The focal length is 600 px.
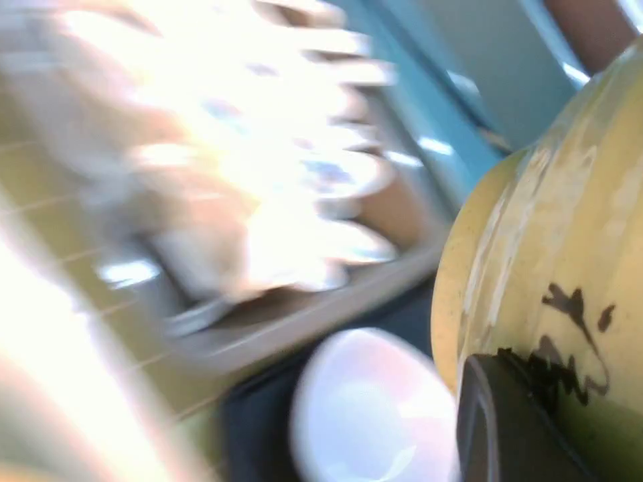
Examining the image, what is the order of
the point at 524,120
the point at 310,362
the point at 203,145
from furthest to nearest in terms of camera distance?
the point at 524,120 → the point at 310,362 → the point at 203,145

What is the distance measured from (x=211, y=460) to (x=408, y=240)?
19.1 cm

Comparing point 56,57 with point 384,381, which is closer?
point 56,57

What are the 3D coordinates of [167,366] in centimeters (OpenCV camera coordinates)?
(-10.0, 8.1, 38.8)

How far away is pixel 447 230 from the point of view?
42.2cm

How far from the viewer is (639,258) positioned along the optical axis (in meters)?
0.081

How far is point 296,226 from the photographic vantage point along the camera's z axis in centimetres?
39.7

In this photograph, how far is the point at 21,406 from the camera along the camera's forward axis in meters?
0.339

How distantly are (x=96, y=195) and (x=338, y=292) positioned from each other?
159mm

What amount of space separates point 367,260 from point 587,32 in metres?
0.497

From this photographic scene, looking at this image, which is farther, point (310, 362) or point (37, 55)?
point (310, 362)

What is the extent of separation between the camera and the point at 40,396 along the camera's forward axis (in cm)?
34.5

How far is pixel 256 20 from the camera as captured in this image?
39.5cm

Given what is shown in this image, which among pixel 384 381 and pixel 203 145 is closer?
pixel 203 145

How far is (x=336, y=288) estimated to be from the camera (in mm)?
363

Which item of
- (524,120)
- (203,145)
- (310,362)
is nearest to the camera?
(203,145)

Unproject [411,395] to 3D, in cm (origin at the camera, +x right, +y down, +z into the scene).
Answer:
(6.7, 11.6, 45.6)

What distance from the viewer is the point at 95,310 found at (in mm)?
374

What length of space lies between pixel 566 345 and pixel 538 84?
547mm

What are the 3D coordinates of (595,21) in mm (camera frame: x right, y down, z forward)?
(308, -247, 701)

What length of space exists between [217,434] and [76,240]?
0.503 feet

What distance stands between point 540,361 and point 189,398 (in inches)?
12.69

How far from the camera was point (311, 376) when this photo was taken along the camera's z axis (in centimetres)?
40.1
